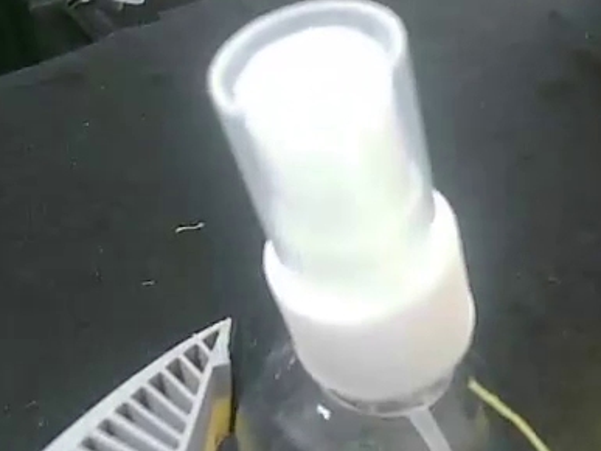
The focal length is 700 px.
In this image, the depth of the surface at (564, 206) is roughly 27.4 cm.
Ranking the surface at (87, 286) and the surface at (502, 356) by depth, the farther comes out as the surface at (87, 286).
The distance of the surface at (564, 206) from the surface at (8, 263) is about 21.5 cm.
Looking through the camera, the surface at (8, 263) is about 27.2 cm away.
Looking at the surface at (424, 2) and the surface at (34, 276), the camera sits closer to the surface at (34, 276).
The surface at (438, 131) has a depth from the camera of 31.5 cm.
